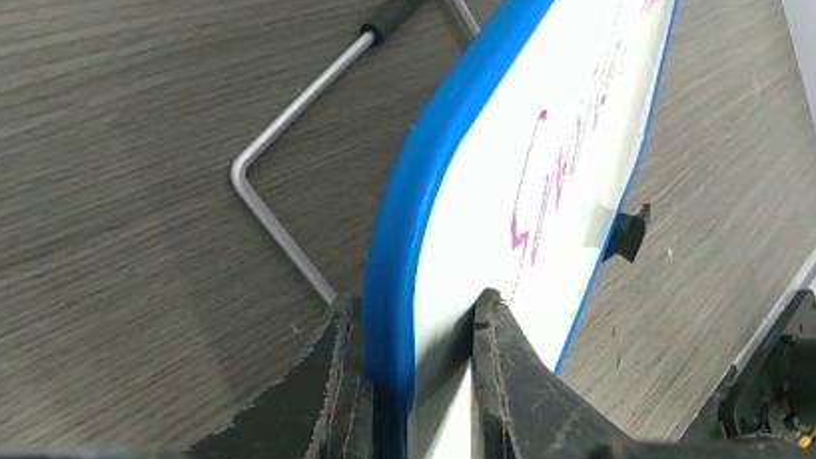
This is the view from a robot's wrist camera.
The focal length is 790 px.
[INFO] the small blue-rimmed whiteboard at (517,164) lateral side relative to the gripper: Right
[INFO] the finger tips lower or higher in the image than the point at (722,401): Higher
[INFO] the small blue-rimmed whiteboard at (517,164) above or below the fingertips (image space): Above
